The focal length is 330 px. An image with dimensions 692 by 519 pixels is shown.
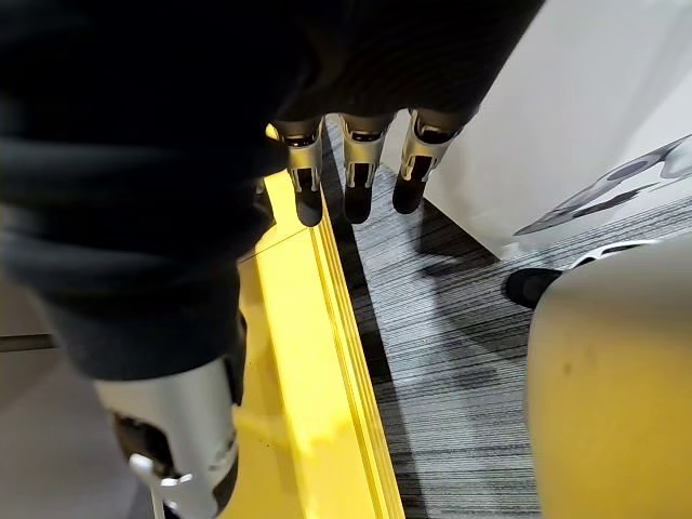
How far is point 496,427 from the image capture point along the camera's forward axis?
518mm

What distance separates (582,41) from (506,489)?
599 mm

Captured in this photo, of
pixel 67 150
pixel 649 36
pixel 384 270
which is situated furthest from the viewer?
pixel 384 270

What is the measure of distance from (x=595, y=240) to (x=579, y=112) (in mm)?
388

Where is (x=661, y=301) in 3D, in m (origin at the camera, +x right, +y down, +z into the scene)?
(0.086, 0.008, 0.086)

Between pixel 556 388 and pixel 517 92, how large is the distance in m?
0.128

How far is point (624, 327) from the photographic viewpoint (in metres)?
0.091

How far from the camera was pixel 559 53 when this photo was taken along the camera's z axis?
0.427 feet

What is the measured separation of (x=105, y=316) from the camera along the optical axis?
4.2 centimetres

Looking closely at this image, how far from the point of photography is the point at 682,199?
415mm

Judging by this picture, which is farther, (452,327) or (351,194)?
(452,327)

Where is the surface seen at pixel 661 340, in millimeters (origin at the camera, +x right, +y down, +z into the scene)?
(81, 17, 81)

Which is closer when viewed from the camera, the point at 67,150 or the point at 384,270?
the point at 67,150

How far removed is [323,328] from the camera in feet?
1.231

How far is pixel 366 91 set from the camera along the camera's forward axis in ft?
0.204

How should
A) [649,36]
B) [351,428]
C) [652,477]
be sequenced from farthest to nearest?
[351,428] → [649,36] → [652,477]

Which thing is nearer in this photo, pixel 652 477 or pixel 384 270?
pixel 652 477

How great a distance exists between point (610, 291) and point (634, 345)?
2.1 centimetres

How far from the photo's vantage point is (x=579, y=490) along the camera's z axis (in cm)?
9.3

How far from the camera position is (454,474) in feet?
1.802

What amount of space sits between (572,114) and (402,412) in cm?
55.4

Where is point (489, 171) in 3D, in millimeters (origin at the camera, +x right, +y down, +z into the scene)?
(99, -65, 213)

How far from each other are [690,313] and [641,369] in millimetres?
18
